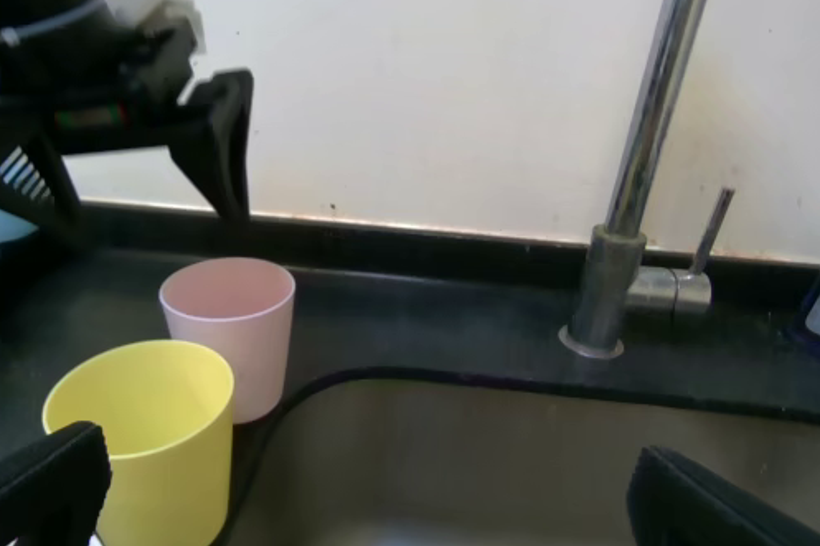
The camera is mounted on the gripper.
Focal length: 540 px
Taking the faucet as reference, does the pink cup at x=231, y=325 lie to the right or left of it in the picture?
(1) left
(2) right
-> 1
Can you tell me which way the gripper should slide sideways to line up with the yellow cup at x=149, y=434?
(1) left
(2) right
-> 1
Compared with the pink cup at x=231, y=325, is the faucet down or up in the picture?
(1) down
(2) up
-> 2
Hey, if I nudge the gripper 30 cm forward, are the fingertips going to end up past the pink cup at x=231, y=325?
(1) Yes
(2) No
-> 1
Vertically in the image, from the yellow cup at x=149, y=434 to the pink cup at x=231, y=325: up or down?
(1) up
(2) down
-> 1
